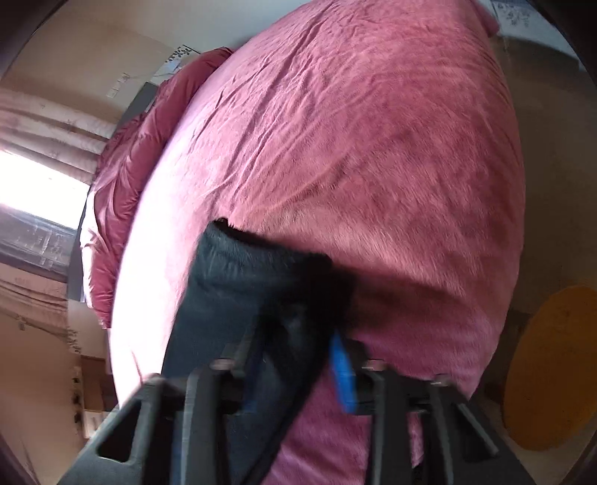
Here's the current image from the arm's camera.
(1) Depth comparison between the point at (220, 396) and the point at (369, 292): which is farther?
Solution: point at (369, 292)
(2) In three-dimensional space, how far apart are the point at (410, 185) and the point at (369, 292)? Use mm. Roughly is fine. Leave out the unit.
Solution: 63
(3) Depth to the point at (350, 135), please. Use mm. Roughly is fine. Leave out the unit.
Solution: 149
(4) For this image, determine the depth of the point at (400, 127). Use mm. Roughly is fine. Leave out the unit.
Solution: 123
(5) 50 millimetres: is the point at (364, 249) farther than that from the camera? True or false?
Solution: true
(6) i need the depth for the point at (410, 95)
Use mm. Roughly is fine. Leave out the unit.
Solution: 121
